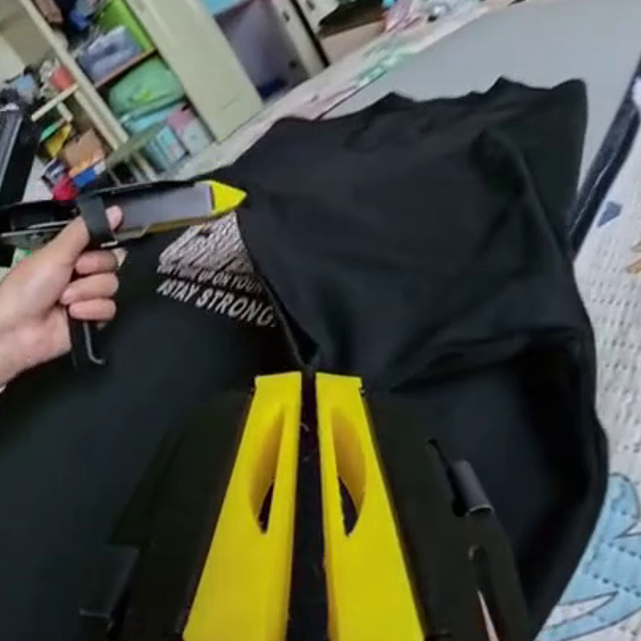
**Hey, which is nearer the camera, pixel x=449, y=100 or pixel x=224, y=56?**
pixel x=449, y=100

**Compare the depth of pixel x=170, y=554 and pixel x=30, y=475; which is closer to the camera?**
pixel x=170, y=554

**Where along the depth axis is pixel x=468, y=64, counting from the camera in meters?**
about 0.658 meters

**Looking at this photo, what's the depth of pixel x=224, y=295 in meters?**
about 0.379 meters

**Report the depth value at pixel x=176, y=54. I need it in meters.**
about 2.306 meters

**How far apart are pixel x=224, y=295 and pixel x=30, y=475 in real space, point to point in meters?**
about 0.232 meters

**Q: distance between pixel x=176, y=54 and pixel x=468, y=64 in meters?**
about 2.254 meters

